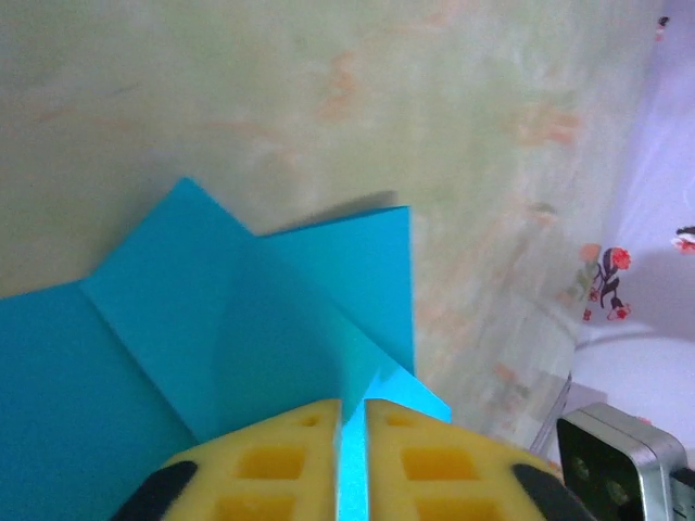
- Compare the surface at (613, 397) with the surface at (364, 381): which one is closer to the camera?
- the surface at (364, 381)
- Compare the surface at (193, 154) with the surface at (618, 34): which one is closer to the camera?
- the surface at (193, 154)
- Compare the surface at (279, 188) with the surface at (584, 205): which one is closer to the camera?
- the surface at (279, 188)
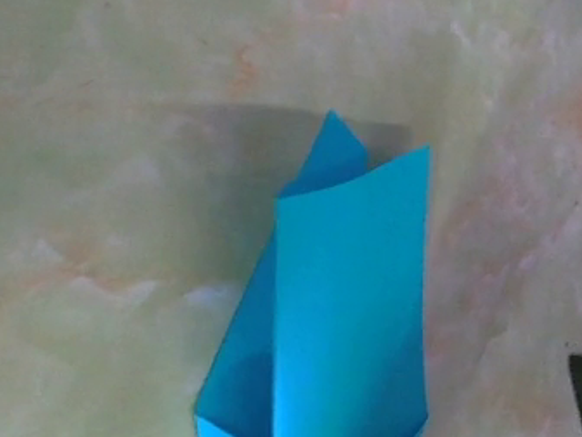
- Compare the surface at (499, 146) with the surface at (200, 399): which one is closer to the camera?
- the surface at (200, 399)
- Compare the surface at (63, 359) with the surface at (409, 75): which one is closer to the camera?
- the surface at (63, 359)
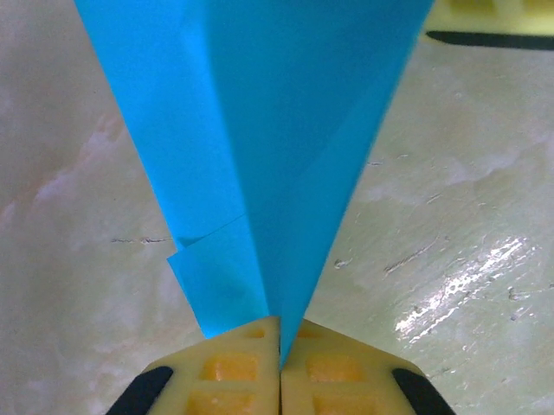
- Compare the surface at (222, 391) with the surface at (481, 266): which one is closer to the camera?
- the surface at (222, 391)
